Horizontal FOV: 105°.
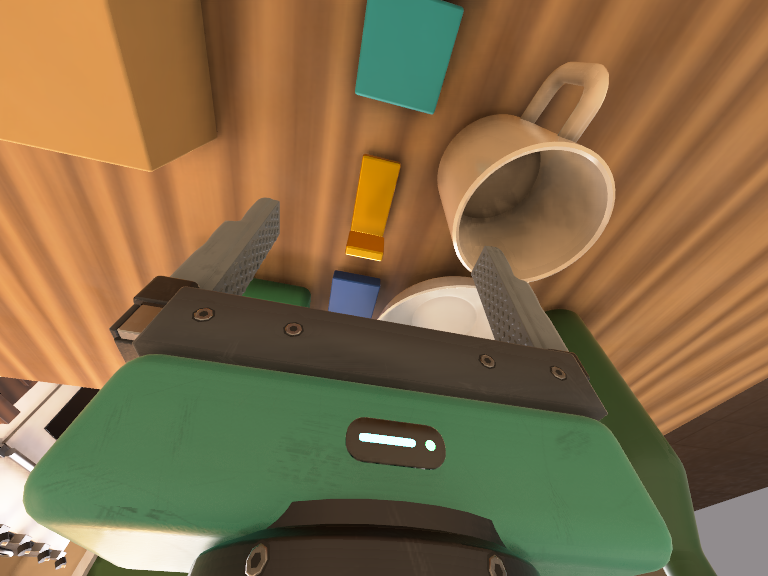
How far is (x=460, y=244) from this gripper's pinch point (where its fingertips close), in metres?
0.073

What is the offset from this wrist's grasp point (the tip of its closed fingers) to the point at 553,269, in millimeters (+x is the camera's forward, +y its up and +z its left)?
(45, -14, -120)

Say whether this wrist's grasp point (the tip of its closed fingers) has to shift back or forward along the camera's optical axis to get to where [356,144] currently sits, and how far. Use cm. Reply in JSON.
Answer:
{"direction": "forward", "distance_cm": 9.0}

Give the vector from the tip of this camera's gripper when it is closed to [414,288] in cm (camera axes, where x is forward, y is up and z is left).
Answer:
(13.9, -2.7, -3.2)

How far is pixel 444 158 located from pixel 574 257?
12.5cm

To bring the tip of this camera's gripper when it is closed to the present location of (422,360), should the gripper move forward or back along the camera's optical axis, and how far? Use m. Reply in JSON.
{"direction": "back", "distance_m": 0.089}

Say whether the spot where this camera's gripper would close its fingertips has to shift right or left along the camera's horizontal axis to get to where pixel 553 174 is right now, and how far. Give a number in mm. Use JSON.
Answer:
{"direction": "right", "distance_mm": 135}

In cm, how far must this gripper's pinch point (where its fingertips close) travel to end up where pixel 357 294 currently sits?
18.1

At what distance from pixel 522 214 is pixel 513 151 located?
0.118 metres

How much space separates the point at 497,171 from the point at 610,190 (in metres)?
0.104

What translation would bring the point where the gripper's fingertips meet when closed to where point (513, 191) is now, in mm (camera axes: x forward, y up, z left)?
(107, 61, -119)

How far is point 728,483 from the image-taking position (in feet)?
9.725

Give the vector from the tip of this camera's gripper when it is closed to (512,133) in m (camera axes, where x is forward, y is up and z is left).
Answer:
(0.019, 0.068, -0.080)

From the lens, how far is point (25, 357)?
45.2cm

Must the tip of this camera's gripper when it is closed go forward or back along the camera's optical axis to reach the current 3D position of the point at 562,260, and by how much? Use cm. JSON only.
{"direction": "forward", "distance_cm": 4.4}

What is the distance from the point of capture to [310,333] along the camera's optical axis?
72mm

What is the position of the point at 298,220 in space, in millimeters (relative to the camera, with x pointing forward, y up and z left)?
(299, 68, 87)

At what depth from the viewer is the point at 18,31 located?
0.463 feet

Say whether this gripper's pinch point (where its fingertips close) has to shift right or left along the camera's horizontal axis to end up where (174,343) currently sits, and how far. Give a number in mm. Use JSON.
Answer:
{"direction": "left", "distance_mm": 43}

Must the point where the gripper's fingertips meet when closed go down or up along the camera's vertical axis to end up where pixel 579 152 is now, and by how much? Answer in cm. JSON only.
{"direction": "up", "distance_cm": 4.6}
